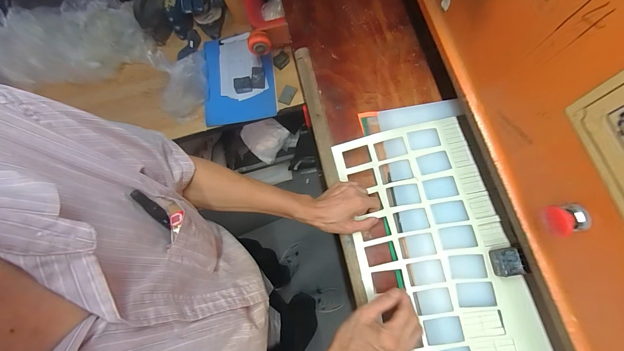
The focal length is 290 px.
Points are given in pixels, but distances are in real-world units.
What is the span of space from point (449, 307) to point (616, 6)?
1.408ft

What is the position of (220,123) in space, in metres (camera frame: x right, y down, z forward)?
(-0.283, -0.160, 0.884)

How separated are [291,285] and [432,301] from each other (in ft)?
3.21

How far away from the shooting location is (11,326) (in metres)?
0.16

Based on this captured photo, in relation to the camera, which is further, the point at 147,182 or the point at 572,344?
the point at 572,344

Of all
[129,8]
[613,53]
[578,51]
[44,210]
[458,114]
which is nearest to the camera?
[44,210]

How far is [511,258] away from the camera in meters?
0.46

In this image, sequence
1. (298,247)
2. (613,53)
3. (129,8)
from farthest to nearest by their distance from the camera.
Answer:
(298,247), (129,8), (613,53)

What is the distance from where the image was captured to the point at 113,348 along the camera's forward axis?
0.670 ft

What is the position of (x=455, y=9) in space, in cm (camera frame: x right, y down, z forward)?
(24.1, -27.9, 48.3)

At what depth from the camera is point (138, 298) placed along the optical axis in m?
0.24

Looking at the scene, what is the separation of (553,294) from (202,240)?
0.48m

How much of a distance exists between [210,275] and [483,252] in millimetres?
438

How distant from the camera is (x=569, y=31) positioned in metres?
0.29

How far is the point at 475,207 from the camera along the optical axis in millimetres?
511

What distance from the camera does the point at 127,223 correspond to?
279 millimetres

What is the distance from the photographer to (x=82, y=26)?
935mm

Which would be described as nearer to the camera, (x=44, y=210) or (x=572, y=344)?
(x=44, y=210)

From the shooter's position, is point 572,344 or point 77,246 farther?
point 572,344

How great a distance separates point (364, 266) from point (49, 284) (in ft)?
1.43

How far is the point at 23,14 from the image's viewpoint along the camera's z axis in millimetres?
874

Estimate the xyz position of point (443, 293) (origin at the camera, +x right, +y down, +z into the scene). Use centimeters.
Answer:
(22.0, 19.7, 48.0)

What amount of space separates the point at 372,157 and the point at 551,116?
0.28 m
